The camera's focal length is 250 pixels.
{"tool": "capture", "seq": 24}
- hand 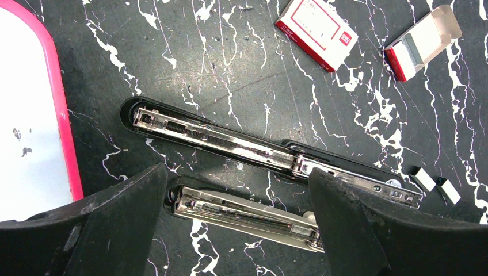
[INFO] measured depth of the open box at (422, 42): 246 millimeters
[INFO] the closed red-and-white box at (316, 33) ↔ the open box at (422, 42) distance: 121 millimeters
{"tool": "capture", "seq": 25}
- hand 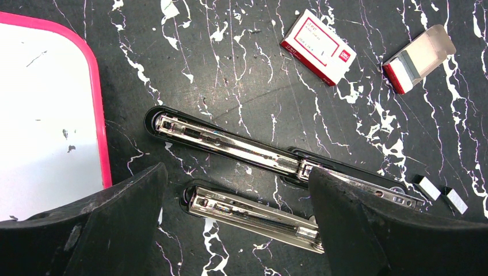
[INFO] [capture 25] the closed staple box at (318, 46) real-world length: 70 millimeters
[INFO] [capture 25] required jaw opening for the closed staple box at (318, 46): 41 millimeters
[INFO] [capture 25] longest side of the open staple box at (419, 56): 78 millimeters
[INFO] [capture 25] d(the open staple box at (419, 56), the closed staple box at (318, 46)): 121 millimeters
